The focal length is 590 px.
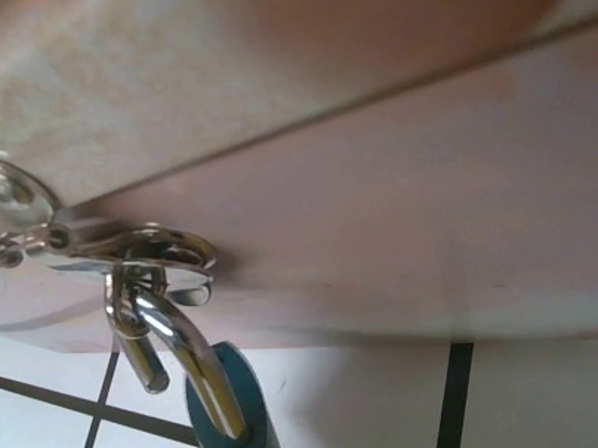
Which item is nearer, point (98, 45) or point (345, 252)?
point (98, 45)

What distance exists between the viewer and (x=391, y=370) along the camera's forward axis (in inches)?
4.20

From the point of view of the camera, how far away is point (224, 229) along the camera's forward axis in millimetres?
65

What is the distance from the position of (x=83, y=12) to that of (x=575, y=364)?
8.3 centimetres

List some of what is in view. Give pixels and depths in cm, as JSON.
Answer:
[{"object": "padlock", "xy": [242, 435], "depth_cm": 7.7}]

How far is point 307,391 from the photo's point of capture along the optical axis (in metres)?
0.12

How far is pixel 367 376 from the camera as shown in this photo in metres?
0.11

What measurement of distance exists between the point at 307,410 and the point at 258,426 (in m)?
0.04

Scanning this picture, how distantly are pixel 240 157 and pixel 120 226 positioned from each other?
0.02 meters

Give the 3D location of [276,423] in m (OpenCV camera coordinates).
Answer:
(-0.005, 0.041, 0.117)

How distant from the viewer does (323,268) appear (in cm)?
7.4

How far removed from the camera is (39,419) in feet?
0.55

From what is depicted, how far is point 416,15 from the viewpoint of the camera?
0.04m

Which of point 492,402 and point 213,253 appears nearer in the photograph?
point 213,253

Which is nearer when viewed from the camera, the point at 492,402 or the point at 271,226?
the point at 271,226

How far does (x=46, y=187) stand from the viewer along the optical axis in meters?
0.06

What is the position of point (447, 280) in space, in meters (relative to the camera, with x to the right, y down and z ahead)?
(0.018, 0.007, 0.074)

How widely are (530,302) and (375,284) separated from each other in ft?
0.07
